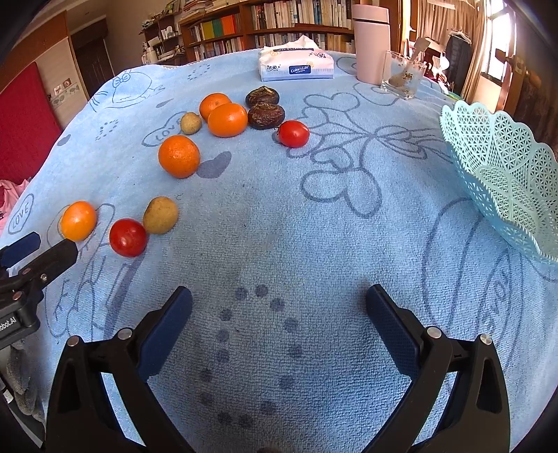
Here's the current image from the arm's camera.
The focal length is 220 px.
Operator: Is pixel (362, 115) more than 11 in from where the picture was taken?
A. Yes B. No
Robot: B
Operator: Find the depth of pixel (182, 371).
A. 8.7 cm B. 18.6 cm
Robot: A
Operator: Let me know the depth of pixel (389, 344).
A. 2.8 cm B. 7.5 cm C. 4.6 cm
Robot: B
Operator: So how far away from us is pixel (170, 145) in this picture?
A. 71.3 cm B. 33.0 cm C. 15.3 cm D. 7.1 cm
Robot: C
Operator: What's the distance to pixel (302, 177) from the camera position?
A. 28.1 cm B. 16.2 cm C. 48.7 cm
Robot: B
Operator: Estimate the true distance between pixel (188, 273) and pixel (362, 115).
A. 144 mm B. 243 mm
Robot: B
